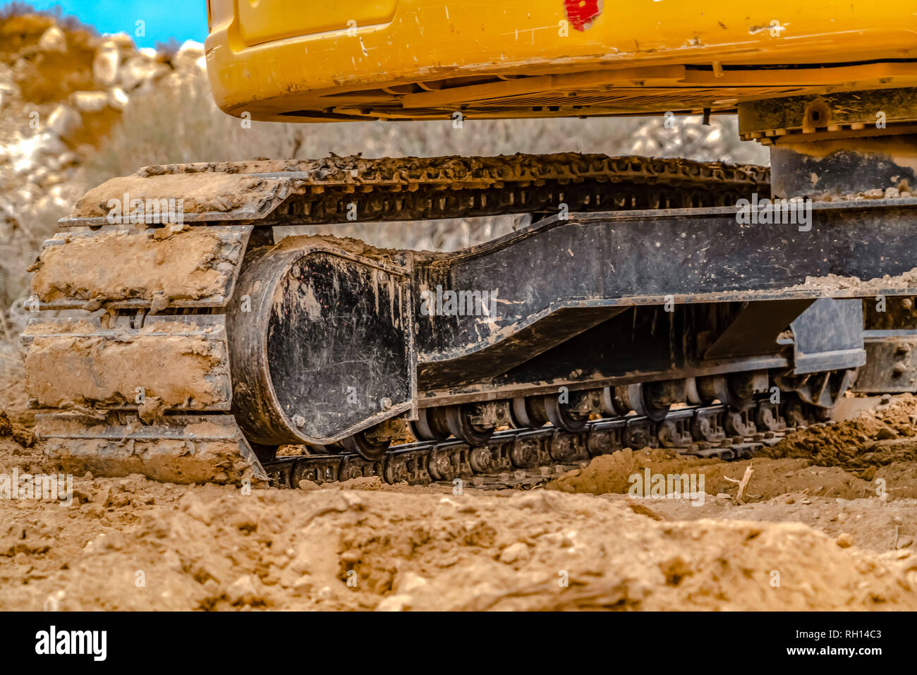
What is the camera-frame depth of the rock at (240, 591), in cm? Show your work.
Opposite edges: (226, 590), (258, 590)
Physical size across the line of sight ≈ 7.1 cm
Size in pixels = 258 - 226 = 32 px
Focal length ≈ 1120 px
Depth = focal length · physical size / size in pixels = 1120 · 7.1 / 32 = 248.5 cm
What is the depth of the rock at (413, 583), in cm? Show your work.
Opposite edges: (397, 585), (427, 584)
Physical size across the line of sight ≈ 6.8 cm
Size in pixels = √((427 - 397)² + (585 - 584)²) = 30 px
Depth = focal length · physical size / size in pixels = 1120 · 6.8 / 30 = 253.9 cm
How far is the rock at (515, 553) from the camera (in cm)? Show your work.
Opposite edges: (499, 558), (528, 547)
Physical size across the line of sight ≈ 7.4 cm
Size in pixels = √((528 - 499)² + (558 - 547)²) = 31 px
Depth = focal length · physical size / size in pixels = 1120 · 7.4 / 31 = 267.4 cm
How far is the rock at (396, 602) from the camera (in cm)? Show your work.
Opposite edges: (379, 602), (411, 602)
Physical size across the line of sight ≈ 7.0 cm
Size in pixels = 411 - 379 = 32 px
Depth = focal length · physical size / size in pixels = 1120 · 7.0 / 32 = 245.0 cm
